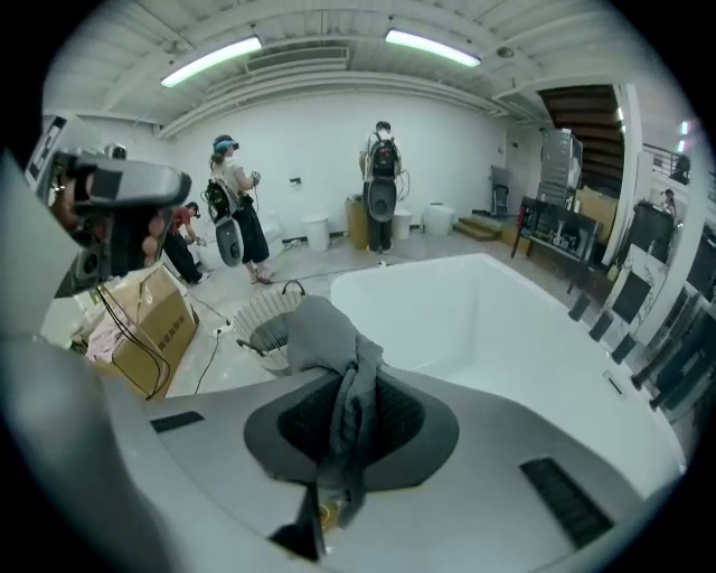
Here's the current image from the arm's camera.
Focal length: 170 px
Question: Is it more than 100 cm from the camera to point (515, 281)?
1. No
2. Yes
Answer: 1

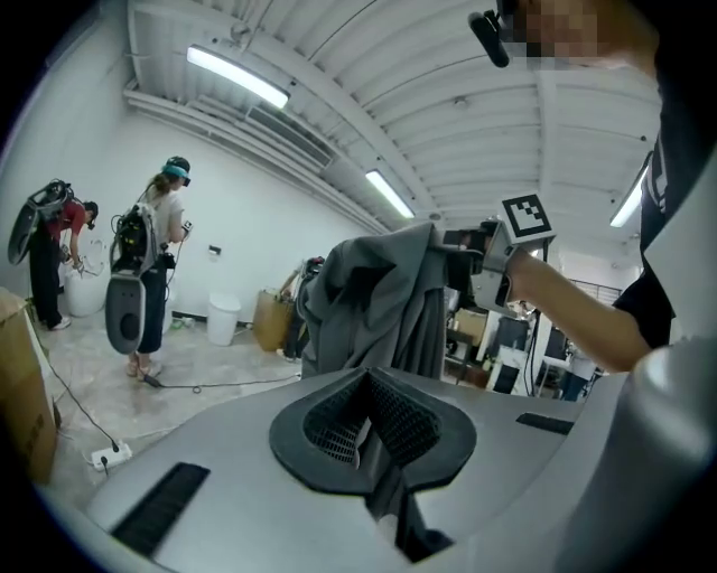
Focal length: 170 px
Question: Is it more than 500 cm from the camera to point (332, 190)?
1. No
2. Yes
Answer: 1

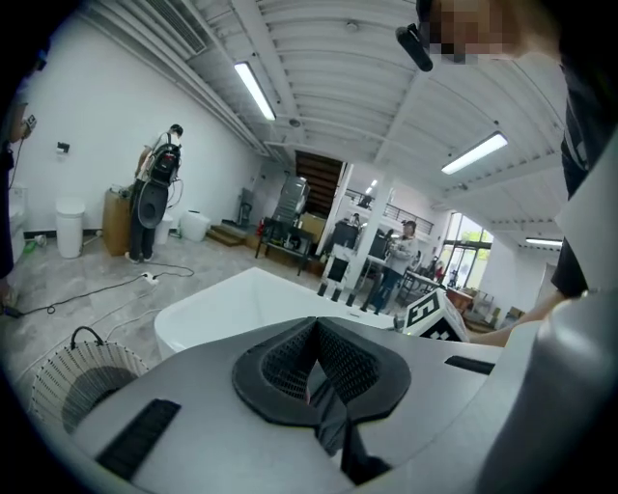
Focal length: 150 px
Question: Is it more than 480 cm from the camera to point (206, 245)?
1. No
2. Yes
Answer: 1

